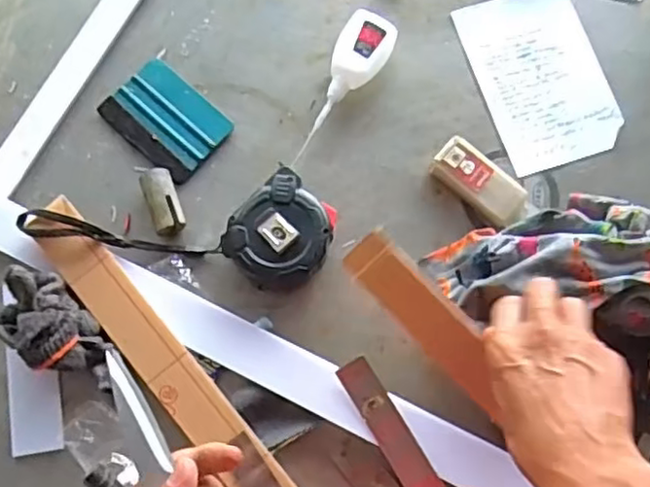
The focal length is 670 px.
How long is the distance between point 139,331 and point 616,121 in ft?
1.436

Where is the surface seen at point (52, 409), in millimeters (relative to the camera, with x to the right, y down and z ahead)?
(-211, 129, 521)

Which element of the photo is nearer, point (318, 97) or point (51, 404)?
point (51, 404)

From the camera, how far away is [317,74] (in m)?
0.593

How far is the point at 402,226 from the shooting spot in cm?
56.7

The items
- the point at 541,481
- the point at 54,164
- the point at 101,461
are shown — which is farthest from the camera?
the point at 54,164

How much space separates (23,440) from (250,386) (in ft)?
0.581

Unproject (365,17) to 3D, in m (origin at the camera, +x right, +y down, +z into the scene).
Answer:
(0.034, -0.194, 0.572)

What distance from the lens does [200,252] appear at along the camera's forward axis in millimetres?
550

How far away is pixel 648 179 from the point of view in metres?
0.567

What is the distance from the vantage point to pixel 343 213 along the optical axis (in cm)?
56.4

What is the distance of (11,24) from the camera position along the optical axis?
59.8 centimetres

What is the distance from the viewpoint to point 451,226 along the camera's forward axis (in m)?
0.566

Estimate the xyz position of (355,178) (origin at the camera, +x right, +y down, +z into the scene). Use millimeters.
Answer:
(26, -55, 570)

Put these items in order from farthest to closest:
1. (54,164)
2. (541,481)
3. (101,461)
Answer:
(54,164)
(101,461)
(541,481)

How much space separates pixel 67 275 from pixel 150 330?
0.260ft

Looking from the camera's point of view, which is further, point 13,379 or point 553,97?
point 553,97

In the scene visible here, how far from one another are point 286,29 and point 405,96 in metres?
0.124

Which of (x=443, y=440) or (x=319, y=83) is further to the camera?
(x=319, y=83)

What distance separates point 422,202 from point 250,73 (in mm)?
189

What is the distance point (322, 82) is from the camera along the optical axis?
59.2cm

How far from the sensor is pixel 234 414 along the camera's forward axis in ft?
1.680

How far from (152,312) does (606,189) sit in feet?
1.274
